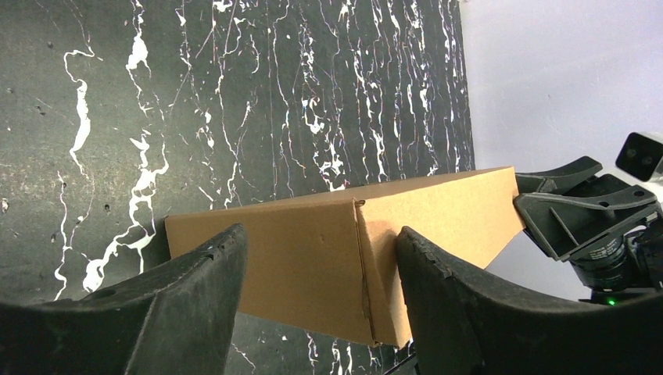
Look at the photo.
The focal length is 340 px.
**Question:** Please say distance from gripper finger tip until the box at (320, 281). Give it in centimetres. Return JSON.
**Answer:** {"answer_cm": 2.2}

